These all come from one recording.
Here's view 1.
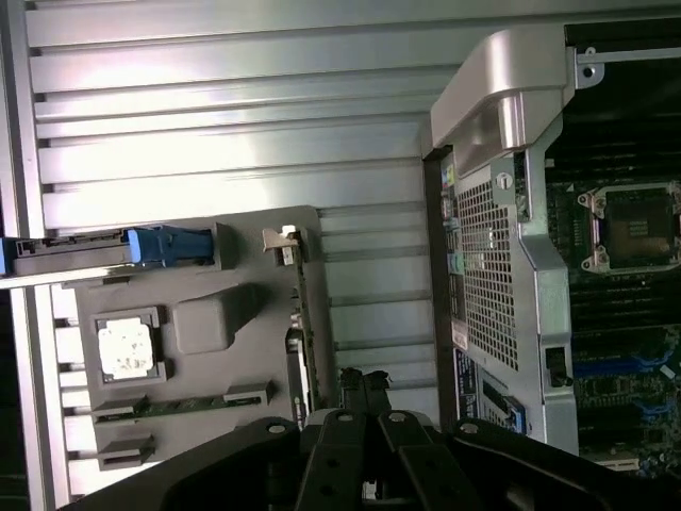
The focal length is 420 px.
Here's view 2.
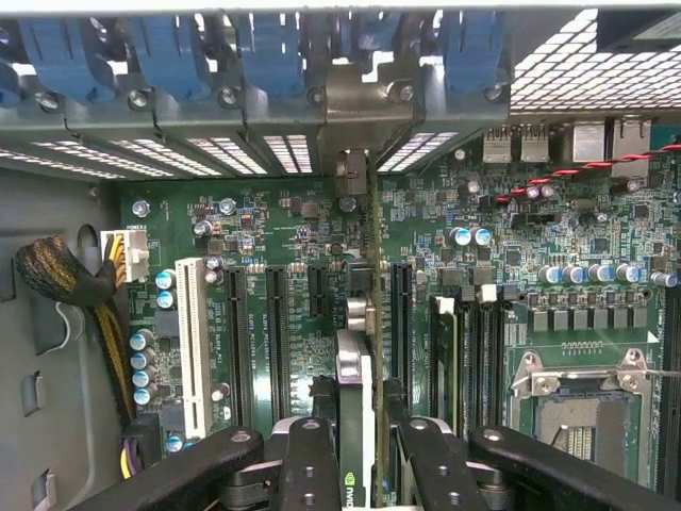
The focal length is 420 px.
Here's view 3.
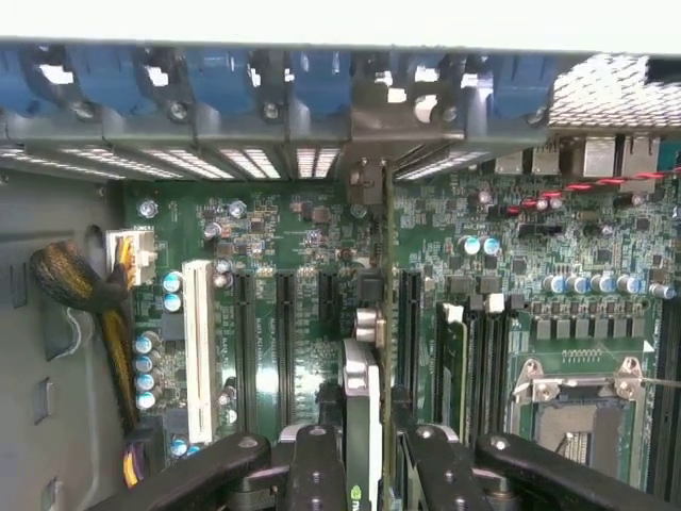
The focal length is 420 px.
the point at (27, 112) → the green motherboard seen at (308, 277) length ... 0.137 meters
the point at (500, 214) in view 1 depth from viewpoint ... 0.241 meters
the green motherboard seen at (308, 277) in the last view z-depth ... 0.208 meters
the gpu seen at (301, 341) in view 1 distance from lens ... 0.294 meters
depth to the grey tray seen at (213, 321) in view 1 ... 0.226 meters
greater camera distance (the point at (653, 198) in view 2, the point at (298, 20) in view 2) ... The point at (653, 198) in view 2
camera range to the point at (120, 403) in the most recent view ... 0.202 meters
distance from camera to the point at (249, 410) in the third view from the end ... 0.371 meters
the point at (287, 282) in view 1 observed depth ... 0.369 meters
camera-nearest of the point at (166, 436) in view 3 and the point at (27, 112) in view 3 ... The point at (27, 112) in view 3
